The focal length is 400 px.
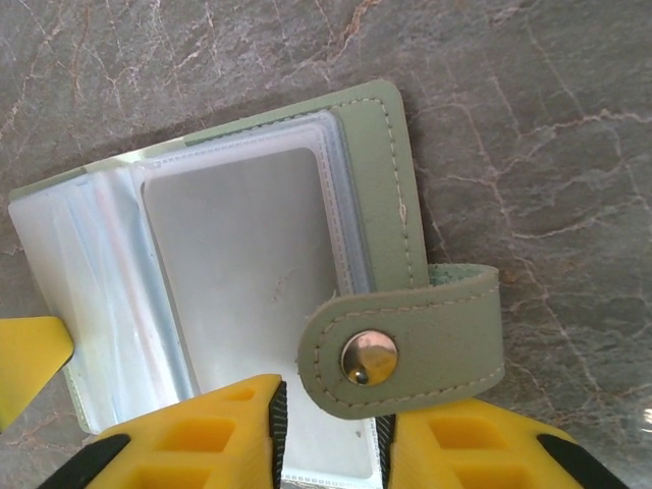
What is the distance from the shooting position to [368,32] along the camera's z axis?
8.8 cm

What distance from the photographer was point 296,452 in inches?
4.40

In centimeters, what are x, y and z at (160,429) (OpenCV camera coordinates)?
(-2.8, 3.1, 6.5)

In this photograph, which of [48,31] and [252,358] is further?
[48,31]

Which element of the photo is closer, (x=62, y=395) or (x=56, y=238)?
(x=56, y=238)

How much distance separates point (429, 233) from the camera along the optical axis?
9.1 cm

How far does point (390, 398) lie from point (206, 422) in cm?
3.3

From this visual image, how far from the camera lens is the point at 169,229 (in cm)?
11.3

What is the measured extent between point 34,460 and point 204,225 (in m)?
0.191

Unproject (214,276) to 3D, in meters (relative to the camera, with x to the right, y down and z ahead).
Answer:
(-0.032, 0.010, 0.109)

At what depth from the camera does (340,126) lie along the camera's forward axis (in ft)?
0.286

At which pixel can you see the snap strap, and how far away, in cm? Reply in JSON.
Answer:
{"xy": [428, 341], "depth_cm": 7.0}

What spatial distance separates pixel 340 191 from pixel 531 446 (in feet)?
0.192

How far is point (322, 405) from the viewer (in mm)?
70

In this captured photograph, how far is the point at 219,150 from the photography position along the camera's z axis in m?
0.101

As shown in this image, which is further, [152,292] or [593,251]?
[152,292]

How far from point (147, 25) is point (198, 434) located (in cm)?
11.0

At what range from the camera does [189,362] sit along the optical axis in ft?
0.398
